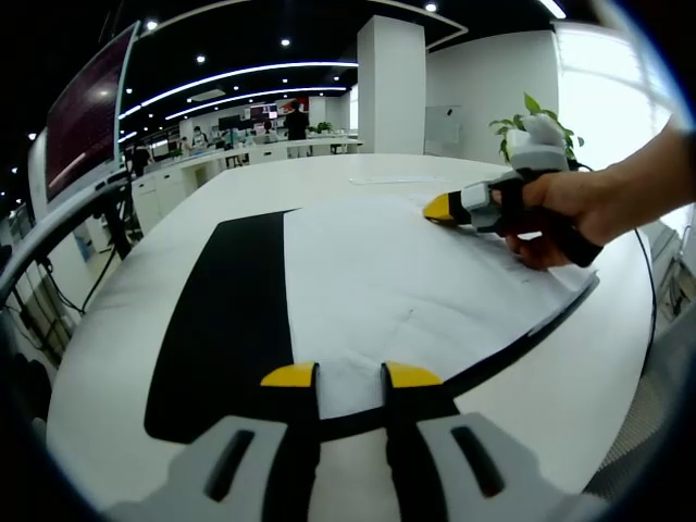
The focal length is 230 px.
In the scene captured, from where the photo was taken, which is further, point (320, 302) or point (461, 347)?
point (320, 302)

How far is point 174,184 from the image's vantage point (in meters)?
1.722

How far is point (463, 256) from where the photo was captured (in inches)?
8.22

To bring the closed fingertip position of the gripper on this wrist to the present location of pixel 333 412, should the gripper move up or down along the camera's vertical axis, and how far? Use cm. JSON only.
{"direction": "down", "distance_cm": 1.9}

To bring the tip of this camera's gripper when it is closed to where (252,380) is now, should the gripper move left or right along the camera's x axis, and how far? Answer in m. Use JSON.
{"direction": "left", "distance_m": 0.061}

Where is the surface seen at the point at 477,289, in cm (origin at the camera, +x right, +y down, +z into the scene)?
(10.4, 2.3, 16.6)

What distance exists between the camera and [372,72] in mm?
2073

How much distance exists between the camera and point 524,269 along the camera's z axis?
0.184 m

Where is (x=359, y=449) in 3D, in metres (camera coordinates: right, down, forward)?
(0.004, 0.090, 0.082)

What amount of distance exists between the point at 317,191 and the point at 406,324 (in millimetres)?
351

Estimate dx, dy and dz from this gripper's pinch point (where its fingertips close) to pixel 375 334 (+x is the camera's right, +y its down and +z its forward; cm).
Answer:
(1.2, -1.2, 2.5)

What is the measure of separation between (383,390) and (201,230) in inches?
13.33

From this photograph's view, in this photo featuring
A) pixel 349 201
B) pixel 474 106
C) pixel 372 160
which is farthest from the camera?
pixel 474 106

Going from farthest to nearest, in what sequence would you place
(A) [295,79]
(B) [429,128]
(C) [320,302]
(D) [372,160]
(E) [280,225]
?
1. (A) [295,79]
2. (B) [429,128]
3. (D) [372,160]
4. (E) [280,225]
5. (C) [320,302]

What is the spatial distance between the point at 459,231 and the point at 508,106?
283.7 centimetres

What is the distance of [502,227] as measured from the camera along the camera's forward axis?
0.204 meters

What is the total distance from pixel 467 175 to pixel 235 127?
5.434 metres

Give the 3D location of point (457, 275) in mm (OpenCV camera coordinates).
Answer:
(92, 13, 183)

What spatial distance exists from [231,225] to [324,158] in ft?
2.261

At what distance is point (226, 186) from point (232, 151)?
6.572 feet

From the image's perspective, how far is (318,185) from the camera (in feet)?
1.575

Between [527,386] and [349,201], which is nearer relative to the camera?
[527,386]

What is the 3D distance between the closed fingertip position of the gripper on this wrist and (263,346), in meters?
0.064

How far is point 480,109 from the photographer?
210.6cm

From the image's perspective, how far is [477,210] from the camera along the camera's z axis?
0.215 meters

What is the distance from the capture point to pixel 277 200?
1.290 ft

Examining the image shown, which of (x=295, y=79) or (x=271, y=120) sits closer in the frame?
(x=271, y=120)
